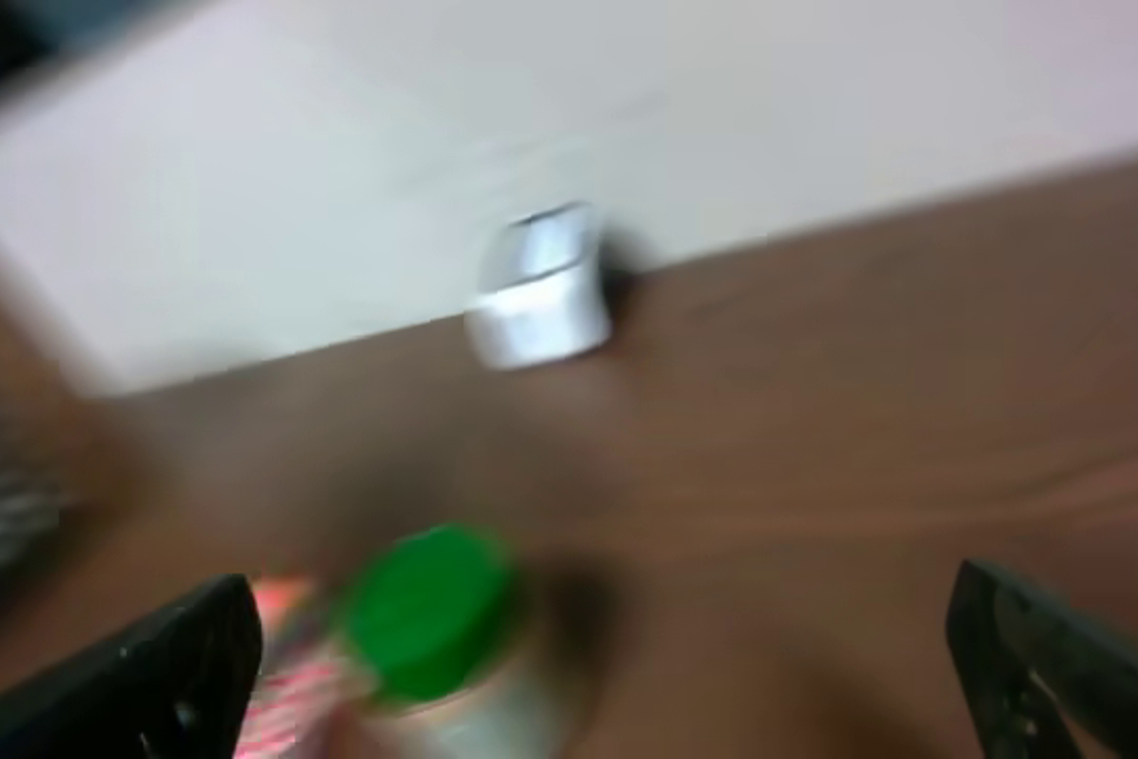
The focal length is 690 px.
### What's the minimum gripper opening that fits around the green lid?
Close to 6.0 cm.

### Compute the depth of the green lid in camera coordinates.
The camera is 23.6 cm from the green lid.

